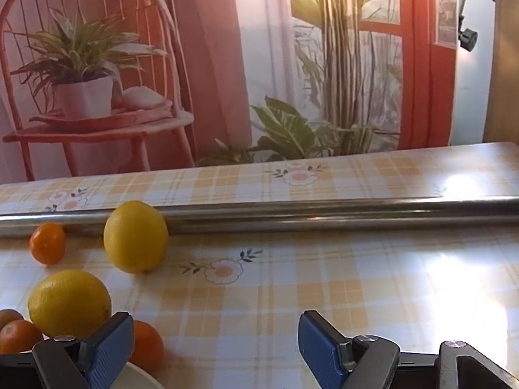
required jaw opening for the lemon located at column 134, row 230 - 0.05 m
